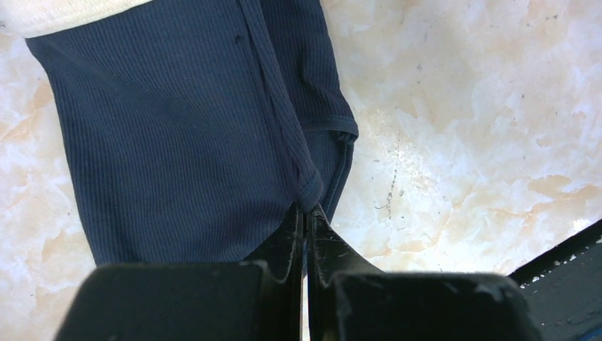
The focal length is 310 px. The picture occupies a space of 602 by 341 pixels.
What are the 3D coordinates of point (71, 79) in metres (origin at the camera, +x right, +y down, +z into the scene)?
(-0.125, -0.048, 0.162)

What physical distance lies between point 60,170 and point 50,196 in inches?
0.68

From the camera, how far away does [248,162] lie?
17.4 centimetres

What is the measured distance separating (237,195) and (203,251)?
0.041 metres

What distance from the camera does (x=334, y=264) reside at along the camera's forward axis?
0.248ft

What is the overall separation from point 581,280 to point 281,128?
0.238m

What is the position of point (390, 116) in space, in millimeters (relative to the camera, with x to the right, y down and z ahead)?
(52, -33, 189)

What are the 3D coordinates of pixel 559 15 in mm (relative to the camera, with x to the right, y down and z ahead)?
(157, -96, 188)

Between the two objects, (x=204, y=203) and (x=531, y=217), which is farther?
(x=531, y=217)

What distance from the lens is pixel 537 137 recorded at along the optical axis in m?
0.199

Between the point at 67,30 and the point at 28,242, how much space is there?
125 mm

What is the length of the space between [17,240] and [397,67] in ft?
0.816

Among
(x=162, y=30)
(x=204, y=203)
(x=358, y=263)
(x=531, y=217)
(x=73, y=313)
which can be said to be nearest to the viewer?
(x=73, y=313)

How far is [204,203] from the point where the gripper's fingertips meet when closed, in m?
0.064

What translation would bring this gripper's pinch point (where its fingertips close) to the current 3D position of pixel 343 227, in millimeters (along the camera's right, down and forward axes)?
(24, 17, 48)

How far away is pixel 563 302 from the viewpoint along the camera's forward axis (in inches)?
8.57

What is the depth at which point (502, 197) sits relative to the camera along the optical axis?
204 mm

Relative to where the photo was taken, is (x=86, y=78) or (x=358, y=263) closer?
(x=358, y=263)

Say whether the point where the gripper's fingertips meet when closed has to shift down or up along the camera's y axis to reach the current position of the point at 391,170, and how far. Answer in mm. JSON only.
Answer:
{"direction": "up", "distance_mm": 20}

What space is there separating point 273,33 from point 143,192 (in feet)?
0.381

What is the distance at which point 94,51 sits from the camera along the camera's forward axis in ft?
0.507

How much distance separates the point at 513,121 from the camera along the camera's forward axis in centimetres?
19.6

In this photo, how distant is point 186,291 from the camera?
0.104 ft

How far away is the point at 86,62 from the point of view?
0.515 ft

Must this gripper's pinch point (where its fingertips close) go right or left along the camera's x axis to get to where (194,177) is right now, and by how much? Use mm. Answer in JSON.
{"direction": "left", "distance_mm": 64}

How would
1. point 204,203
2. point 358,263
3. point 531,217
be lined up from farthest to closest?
point 531,217
point 204,203
point 358,263

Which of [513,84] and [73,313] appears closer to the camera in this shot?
[73,313]
